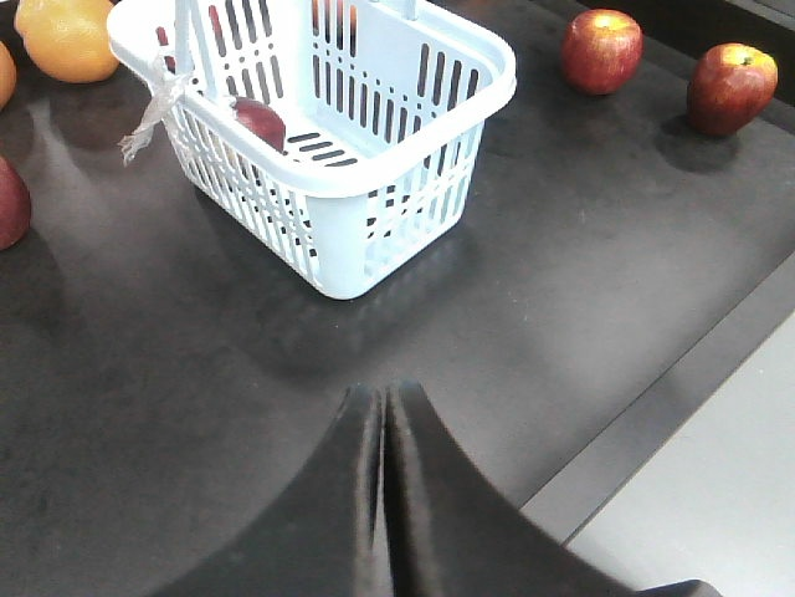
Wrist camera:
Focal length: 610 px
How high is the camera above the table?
0.372 metres

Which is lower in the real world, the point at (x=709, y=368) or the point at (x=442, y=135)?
the point at (x=709, y=368)

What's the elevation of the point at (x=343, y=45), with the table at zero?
0.089 metres

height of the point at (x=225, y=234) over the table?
0.000 metres

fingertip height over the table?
0.260 metres

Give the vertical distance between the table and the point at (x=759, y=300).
0.071 metres

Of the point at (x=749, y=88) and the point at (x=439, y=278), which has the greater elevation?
the point at (x=749, y=88)

